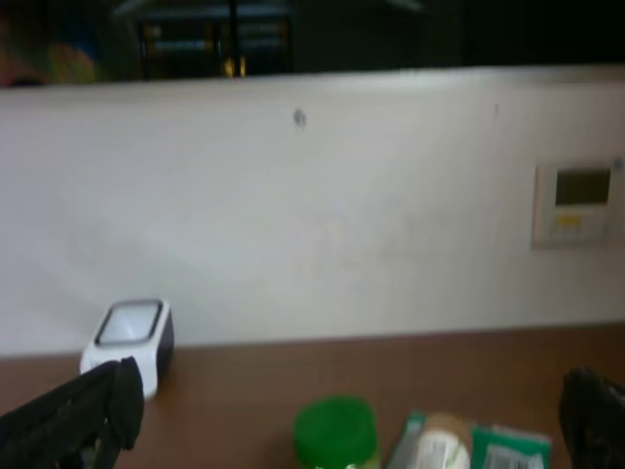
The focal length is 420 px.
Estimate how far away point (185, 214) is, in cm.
60.7
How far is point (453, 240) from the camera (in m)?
0.632
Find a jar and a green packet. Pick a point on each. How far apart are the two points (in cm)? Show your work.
Jar: at (336, 442), depth ≈ 30.9 cm
Green packet: at (509, 448), depth ≈ 39.5 cm
Offset in the image plane ≈ 17.0 cm
Depth offset = 39.5 - 30.9 = 8.6 cm
Distance = sqrt(offset in the image plane^2 + depth offset^2) = sqrt(17.0^2 + 8.6^2) = 19.1 cm
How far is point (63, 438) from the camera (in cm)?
7.2
